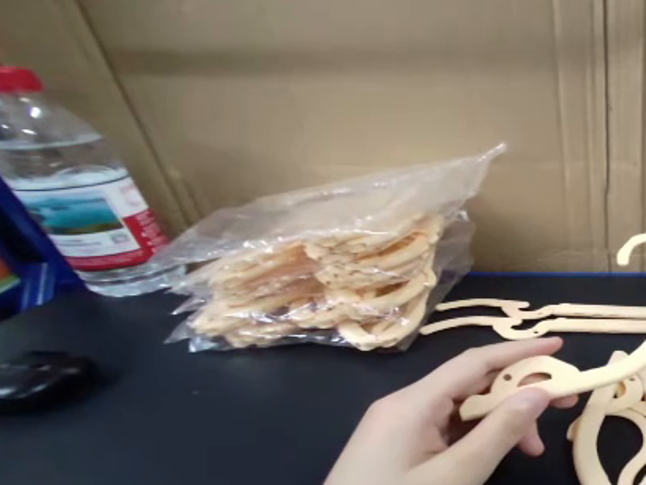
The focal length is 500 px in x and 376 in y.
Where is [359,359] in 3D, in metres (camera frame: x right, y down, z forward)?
(0.020, 0.108, 0.390)

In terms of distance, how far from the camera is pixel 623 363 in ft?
0.719

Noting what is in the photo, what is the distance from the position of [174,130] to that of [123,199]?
0.090 m

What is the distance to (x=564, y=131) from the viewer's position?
392 mm

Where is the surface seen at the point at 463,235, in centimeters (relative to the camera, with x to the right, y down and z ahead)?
(10.7, -1.0, 45.5)

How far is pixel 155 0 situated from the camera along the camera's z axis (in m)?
0.497

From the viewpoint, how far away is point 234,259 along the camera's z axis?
0.402 meters

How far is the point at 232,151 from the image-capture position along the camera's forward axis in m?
0.553

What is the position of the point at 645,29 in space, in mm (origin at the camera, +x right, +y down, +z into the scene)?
(202, -207, 309)

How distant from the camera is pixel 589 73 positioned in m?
0.357

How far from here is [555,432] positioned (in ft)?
0.839

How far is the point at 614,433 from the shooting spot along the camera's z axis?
0.240 m

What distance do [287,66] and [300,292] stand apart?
0.242m

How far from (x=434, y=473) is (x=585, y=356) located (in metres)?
0.186

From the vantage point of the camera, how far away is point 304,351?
42.0 cm
